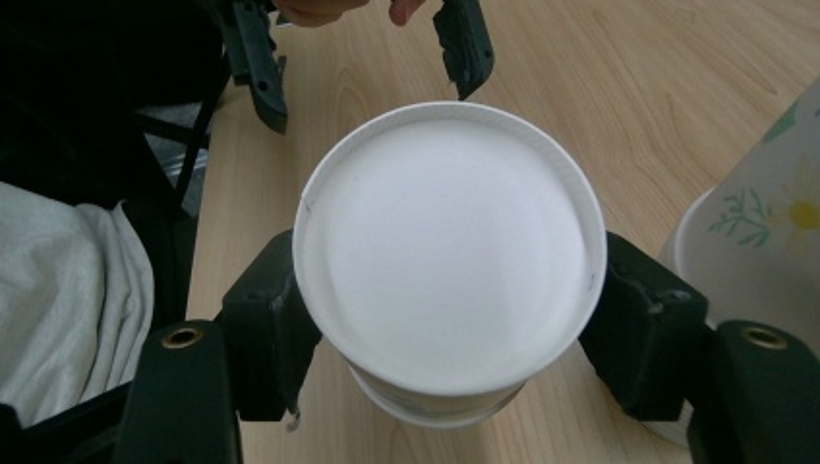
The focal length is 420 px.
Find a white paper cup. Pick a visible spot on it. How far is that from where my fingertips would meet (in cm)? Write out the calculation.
Where the fingertips would meet: at (442, 256), depth ≈ 11.2 cm
White paper cup: at (451, 234), depth ≈ 7.9 cm
Ahead = object depth - fingertip depth = 7.9 - 11.2 = -3.3 cm
Right of the fingertips ≈ -0.1 cm
Down from the fingertips ≈ -0.6 cm
Total distance = sqrt(ahead^2 + right^2 + down^2) = sqrt((-3.3)^2 + (-0.1)^2 + (-0.6)^2) = 3.4 cm
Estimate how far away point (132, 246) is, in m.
0.32
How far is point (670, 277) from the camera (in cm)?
7.4
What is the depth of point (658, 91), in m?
0.29
